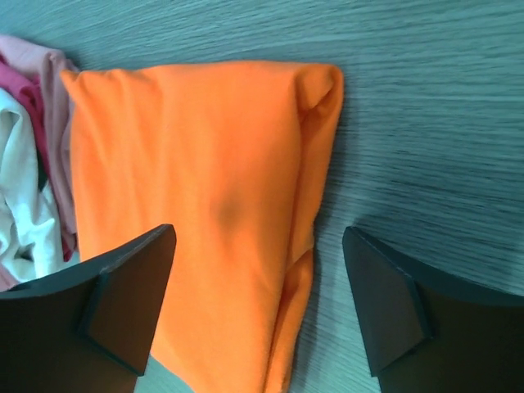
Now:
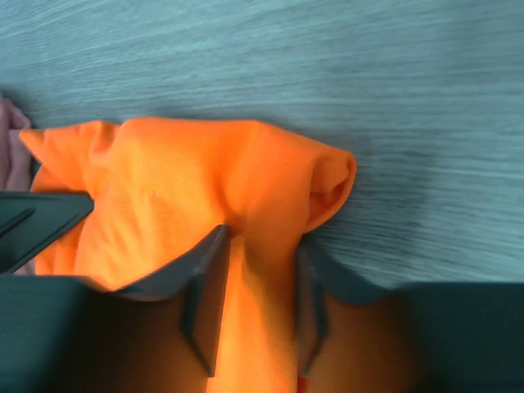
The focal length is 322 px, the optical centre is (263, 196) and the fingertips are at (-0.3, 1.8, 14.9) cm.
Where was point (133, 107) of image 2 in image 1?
[168, 59]
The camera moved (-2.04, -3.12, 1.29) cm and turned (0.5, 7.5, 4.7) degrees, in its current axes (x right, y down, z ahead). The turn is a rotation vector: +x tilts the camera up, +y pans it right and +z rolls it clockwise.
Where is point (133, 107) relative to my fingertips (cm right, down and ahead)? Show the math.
Same point in image 1: (168, 59)
Lens distortion: small
With the camera's turn undone = (168, 59) rotated by (-0.5, -7.5, -4.7) degrees = (109, 66)
Disparity in y = 66 − 107 = -41 px
Pixels from centre = 66 − 196 = -130 px
Depth = (focal length × move down − pixels from centre × move ahead) ÷ disparity = (322 × (-3.12) − (-130) × 1.29) ÷ (-41) = (-1004.64 − (-167.7)) ÷ (-41) = -836.94 ÷ (-41) = 20.4 cm
Right of the camera = (x − centre x) × depth ÷ focal length = (133 − 263) × 20.4 ÷ 322 = -8.2 cm
Down from the camera = (y − centre y) × depth ÷ focal length = (107 − 196) × 20.4 ÷ 322 = -5.6 cm
From the fingertips = (right, down, depth) − fingertips = (-8.2, -5.6, 20.4) − (-0.3, 1.8, 14.9) = (-7.9, -7.4, 5.5) cm
Between the fingers? no
